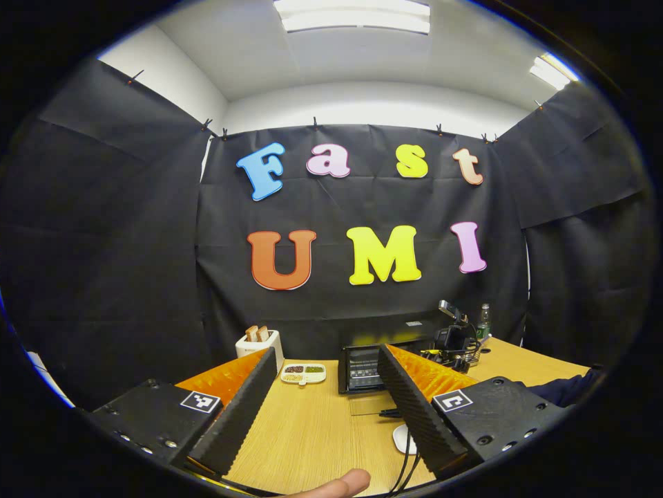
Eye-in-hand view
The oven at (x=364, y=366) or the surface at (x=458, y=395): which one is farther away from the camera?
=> The more distant is the oven at (x=364, y=366).
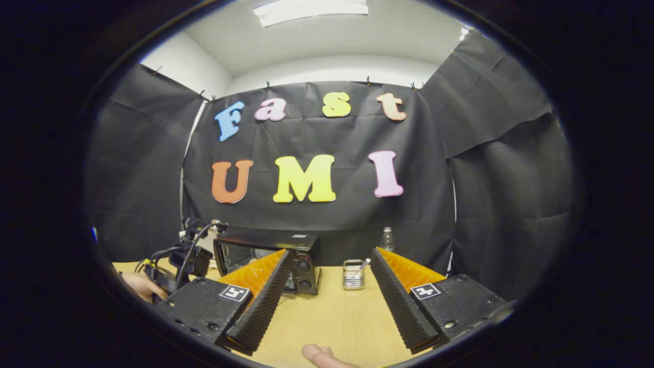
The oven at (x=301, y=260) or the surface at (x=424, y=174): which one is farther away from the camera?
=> The more distant is the surface at (x=424, y=174).
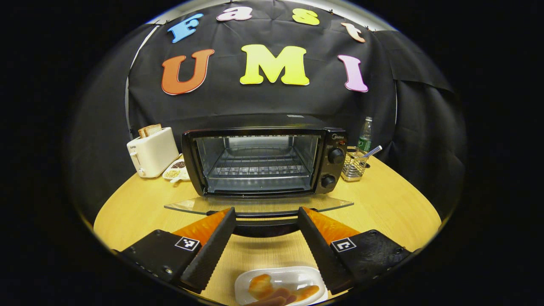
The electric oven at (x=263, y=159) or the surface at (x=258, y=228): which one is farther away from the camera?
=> The more distant is the electric oven at (x=263, y=159).
